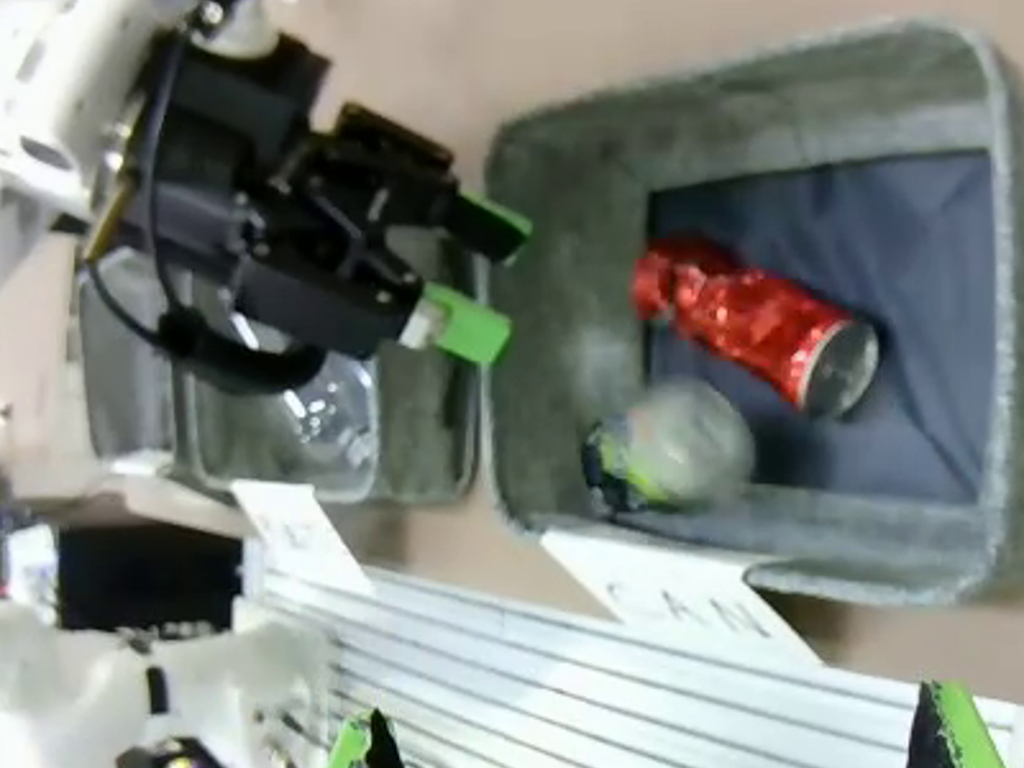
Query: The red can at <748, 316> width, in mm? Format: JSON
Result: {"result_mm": 46}
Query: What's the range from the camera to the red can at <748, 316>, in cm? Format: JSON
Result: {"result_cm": 41.9}
